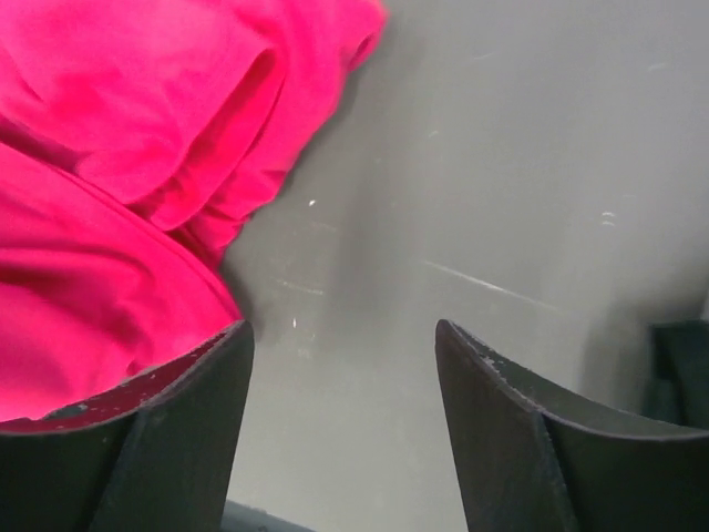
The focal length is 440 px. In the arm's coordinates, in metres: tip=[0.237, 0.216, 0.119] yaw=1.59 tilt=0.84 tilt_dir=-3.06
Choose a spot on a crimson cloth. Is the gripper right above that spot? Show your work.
Crimson cloth: at (158, 119)
Going straight down, the gripper lands at: (358, 297)
Gap right in the image ≈ -0.103 m
Gap up in the image ≈ 0.095 m
Image right, in the arm's axes = (cos(yaw), sin(yaw)) = (cos(1.59), sin(1.59)) = (-0.019, 1.000)
Image up, in the arm's axes = (-sin(yaw), cos(yaw)) = (-1.000, -0.019)
Move = gap right · image right + gap up · image up = -0.103 · (-0.019, 1.000) + 0.095 · (-1.000, -0.019) = (-0.093, -0.105) m
New position = tip + move = (0.237, 0.216) + (-0.093, -0.105) = (0.144, 0.111) m
Length of the move = √((-0.093)² + (-0.105)²) = 0.140 m
Lined up (within 0.02 m)? 0.140 ≥ 0.02, so no
